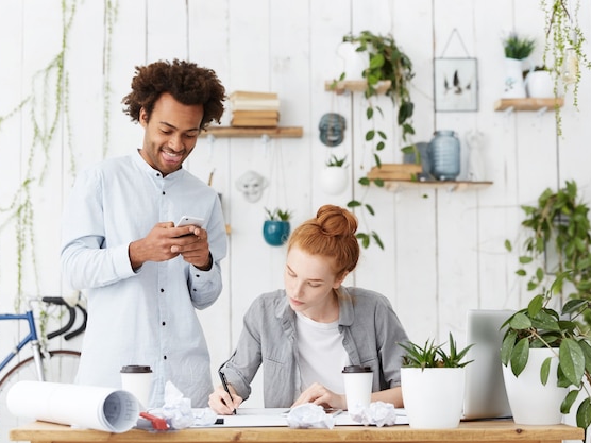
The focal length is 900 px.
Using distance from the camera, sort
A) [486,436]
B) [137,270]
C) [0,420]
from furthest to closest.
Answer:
1. [0,420]
2. [137,270]
3. [486,436]

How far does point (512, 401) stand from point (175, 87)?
1327 mm

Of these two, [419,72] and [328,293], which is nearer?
[328,293]

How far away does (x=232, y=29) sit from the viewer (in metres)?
4.11

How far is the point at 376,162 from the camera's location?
3.95 metres

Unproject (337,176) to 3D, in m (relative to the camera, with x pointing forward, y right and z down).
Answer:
(3.96, 0.18, -0.20)

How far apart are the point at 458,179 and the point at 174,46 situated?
1.43 meters

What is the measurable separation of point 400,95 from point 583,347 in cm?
251

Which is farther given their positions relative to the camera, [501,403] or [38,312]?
[38,312]

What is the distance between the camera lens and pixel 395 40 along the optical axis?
416cm

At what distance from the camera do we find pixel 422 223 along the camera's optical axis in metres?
4.11

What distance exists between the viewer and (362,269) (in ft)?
13.4

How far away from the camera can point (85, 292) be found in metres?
4.02

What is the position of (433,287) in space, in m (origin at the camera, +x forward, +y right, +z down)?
(4.11, 0.63, 0.30)

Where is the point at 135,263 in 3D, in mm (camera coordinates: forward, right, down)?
(2338, -413, 110)

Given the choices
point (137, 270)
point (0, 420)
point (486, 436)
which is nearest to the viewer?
point (486, 436)

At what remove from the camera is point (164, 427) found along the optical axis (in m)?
1.60

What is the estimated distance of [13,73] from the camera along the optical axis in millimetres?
4049

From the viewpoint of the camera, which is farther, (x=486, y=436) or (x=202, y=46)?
(x=202, y=46)

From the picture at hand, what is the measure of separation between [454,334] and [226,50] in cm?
165

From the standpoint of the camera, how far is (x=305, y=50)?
412 cm

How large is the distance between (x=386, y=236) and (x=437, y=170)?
14.7 inches

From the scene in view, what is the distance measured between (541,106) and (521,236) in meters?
0.59
